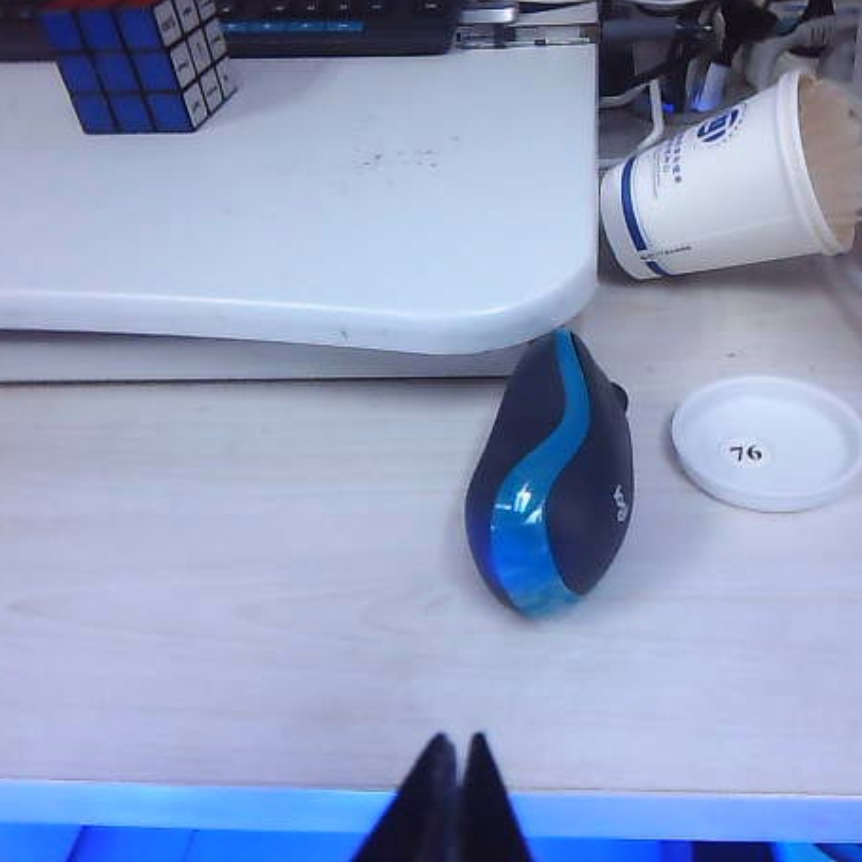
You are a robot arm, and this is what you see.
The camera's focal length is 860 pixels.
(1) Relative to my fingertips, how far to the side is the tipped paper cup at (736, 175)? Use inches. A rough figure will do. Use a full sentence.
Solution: The left/right displacement of the tipped paper cup at (736, 175) relative to the tool tip is 3 inches right.
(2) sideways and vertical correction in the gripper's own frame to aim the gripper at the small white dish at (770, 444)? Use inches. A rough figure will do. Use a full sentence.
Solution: Aligning the claw with the small white dish at (770, 444) in the gripper frame takes 3 inches right and 4 inches down.
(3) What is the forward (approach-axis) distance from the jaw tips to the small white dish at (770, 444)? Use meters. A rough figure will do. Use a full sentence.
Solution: The approach-axis offset between the TCP and the small white dish at (770, 444) is 0.20 meters.
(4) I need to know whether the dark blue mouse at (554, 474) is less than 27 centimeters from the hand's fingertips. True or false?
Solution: True.
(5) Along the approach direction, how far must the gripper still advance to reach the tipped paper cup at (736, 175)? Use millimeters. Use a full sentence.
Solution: Measured along the approach axis, the fingertips are short of the tipped paper cup at (736, 175) by 282 millimeters.
